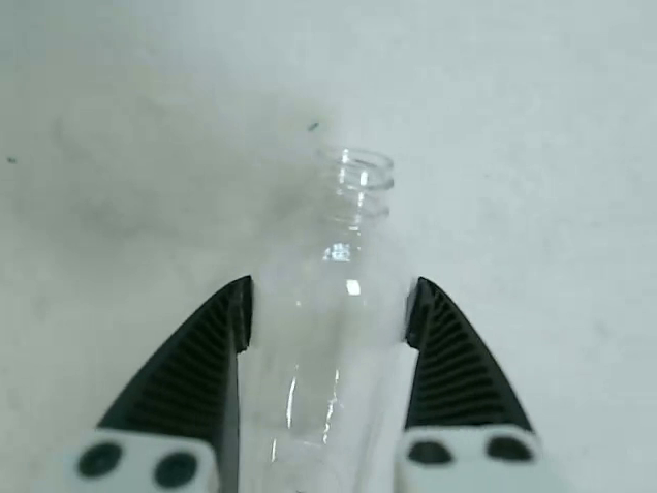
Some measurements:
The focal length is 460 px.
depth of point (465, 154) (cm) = 14.0
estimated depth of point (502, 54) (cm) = 13.1
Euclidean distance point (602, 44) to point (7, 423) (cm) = 22.1
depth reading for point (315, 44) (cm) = 12.6
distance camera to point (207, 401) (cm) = 9.1
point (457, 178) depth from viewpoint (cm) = 14.3
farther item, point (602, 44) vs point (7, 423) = point (7, 423)
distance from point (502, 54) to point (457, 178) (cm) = 3.6
